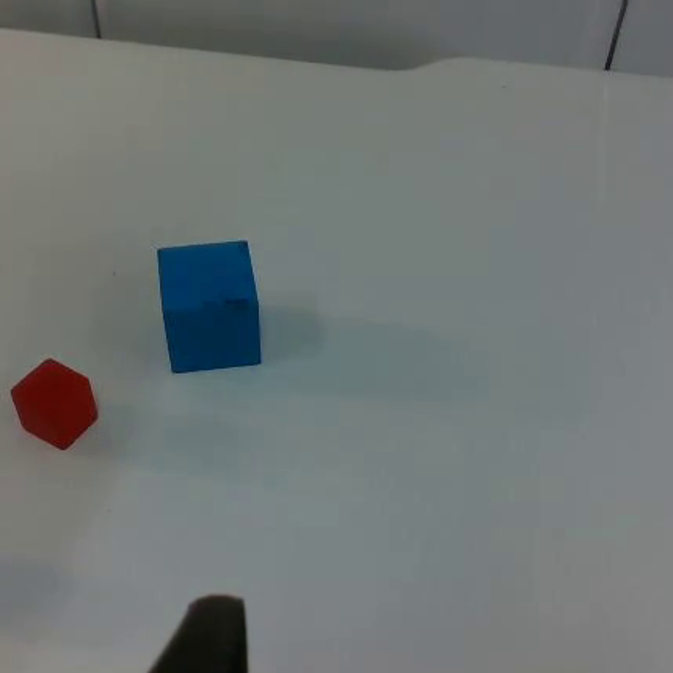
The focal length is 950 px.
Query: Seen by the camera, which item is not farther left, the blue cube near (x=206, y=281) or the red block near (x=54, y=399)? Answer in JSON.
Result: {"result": "the blue cube"}
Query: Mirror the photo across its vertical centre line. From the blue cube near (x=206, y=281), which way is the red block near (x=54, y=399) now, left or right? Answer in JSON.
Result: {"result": "right"}
